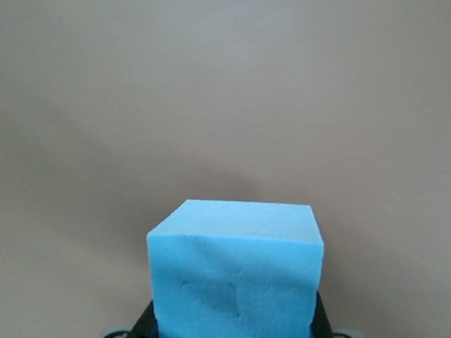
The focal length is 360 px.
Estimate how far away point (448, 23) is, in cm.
20.4
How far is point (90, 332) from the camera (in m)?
0.23
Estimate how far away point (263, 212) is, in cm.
15.9
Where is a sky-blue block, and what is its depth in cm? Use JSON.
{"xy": [236, 264], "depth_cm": 12.1}
